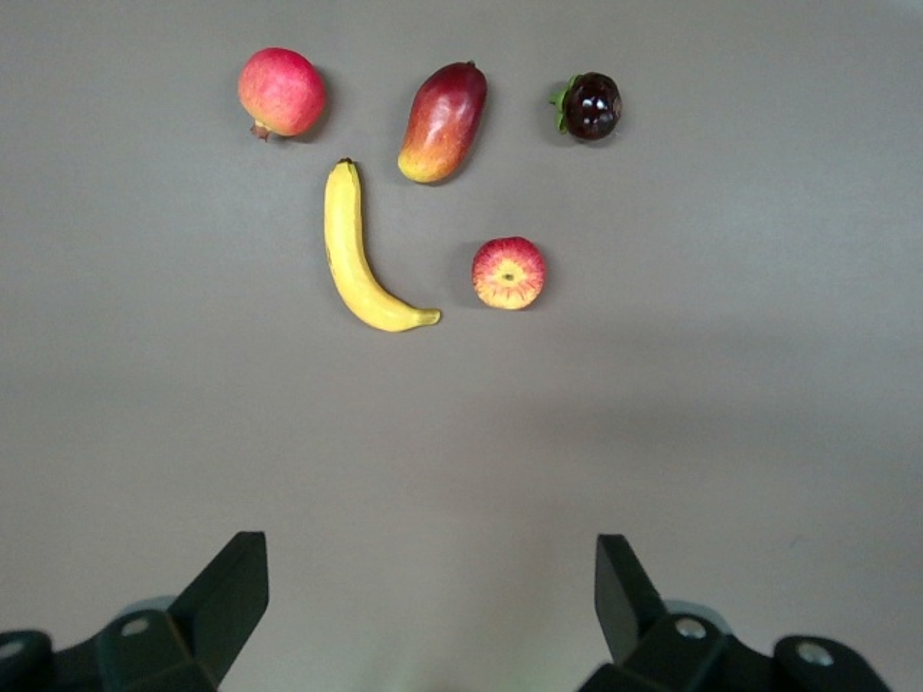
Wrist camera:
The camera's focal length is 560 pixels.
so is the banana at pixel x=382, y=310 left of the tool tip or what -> Yes
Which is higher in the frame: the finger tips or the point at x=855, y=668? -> The finger tips
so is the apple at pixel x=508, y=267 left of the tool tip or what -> No
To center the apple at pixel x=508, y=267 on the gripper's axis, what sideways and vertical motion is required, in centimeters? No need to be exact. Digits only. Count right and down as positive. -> [5, -11]
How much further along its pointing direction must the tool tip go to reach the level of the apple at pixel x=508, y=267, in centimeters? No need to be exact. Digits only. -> 39
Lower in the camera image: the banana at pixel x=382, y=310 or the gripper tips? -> The gripper tips
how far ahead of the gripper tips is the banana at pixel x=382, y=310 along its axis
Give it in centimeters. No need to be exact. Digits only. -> 43
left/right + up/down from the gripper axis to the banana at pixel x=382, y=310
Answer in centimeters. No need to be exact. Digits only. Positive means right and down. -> [-8, -7]
